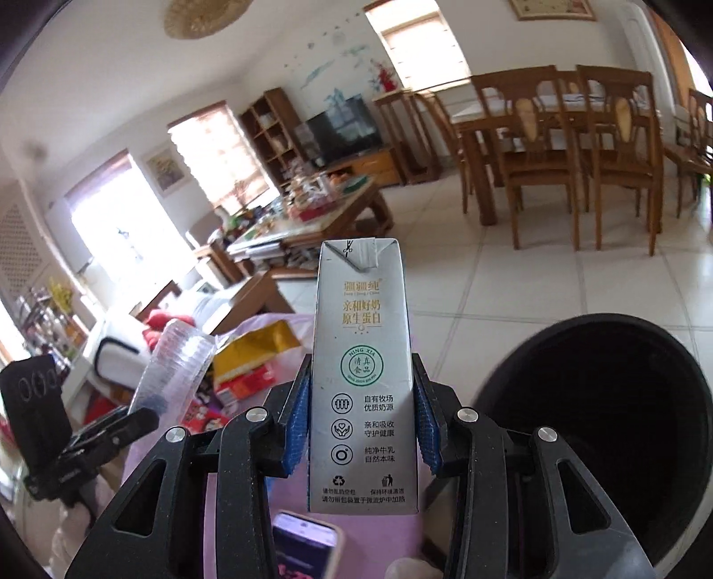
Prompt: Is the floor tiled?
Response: Yes, it is.

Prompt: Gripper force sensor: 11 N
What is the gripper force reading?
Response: 11 N

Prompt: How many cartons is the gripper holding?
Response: The gripper is holding one carton.

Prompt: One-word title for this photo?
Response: Grasp

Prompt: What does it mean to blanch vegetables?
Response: Boil briefly, then chill in ice water.

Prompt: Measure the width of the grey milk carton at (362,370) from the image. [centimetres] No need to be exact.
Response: Approx. 4 centimeters.

